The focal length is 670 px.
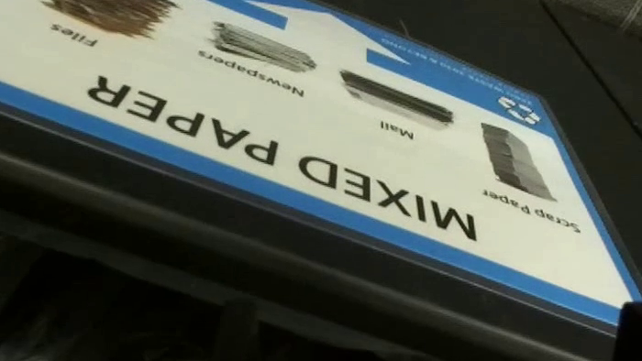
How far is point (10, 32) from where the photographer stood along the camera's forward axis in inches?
9.42

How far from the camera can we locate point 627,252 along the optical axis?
11.39 inches

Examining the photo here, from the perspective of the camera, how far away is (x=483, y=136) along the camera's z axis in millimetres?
332

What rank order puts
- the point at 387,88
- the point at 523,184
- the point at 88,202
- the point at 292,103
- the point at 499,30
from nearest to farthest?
the point at 88,202, the point at 292,103, the point at 523,184, the point at 387,88, the point at 499,30

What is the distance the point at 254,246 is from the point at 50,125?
2.86 inches

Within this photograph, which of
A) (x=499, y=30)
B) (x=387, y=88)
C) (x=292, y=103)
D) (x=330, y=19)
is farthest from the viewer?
(x=499, y=30)

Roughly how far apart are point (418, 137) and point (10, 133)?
0.558ft

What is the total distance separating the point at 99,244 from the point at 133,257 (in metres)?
0.011

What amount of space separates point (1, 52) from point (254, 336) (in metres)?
0.156

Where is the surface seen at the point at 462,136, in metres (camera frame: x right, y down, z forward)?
(0.067, -0.021, 0.322)

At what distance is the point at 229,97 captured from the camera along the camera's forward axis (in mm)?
263

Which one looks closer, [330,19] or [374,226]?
[374,226]

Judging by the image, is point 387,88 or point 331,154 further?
point 387,88

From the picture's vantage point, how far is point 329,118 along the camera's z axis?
0.282 metres

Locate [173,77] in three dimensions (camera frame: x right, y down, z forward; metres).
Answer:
(-0.056, -0.039, 0.259)

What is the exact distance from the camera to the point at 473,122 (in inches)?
13.56

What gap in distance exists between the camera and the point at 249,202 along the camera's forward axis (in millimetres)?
212

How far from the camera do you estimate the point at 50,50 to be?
0.241 metres

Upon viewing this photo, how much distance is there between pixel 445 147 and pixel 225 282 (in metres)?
0.139

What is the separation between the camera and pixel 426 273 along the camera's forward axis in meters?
0.218

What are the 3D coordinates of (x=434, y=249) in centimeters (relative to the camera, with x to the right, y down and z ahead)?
(3.9, 2.4, 23.1)

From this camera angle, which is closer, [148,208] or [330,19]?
[148,208]

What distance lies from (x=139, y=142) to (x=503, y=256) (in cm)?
13.4
